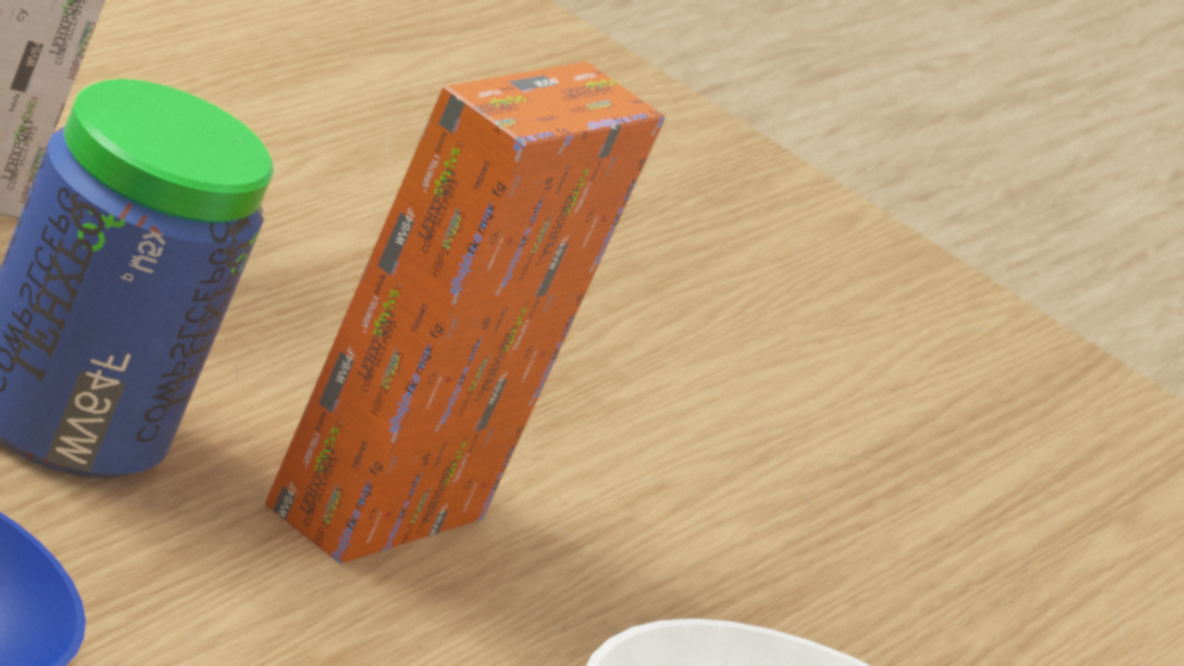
Q: Which one's further back, the jar at x=123, y=275 or the spot at x=342, y=277?
A: spot at x=342, y=277
Q: Would the box at x=462, y=307 be more than 60 centimeters from the camera in this shot? Reply YES or NO.
A: YES.
Q: What is the direct line distance between the box at x=462, y=307 and the jar at x=123, y=275? Give it in centimetres. Number only.
A: 11
